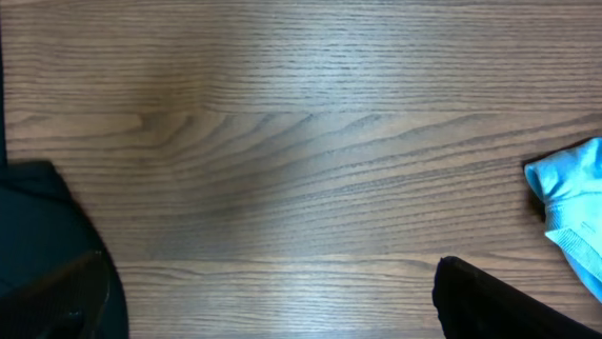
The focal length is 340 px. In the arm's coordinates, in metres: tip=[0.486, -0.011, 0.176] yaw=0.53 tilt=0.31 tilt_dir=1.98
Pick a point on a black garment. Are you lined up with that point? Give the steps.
Black garment: pixel (13, 226)
Going straight down, the gripper lands at: (263, 158)
Error right in the picture ≈ -0.195 m
Error up in the picture ≈ -0.054 m
Picture right, in the arm's axes = (cos(yaw), sin(yaw)) = (cos(0.53), sin(0.53)) = (0.863, 0.506)
Picture up, in the arm's axes = (-sin(yaw), cos(yaw)) = (-0.506, 0.863)
Move = error right × picture right + error up × picture up = -0.195 × (0.863, 0.506) + (-0.054) × (-0.506, 0.863) = (-0.141, -0.145) m
Target = tip + move = (0.486, -0.011) + (-0.141, -0.145) = (0.345, -0.156) m
Distance to move = √((-0.141)² + (-0.145)²) = 0.202 m
Lined up (within 0.02 m)? 0.202 ≥ 0.02, so no
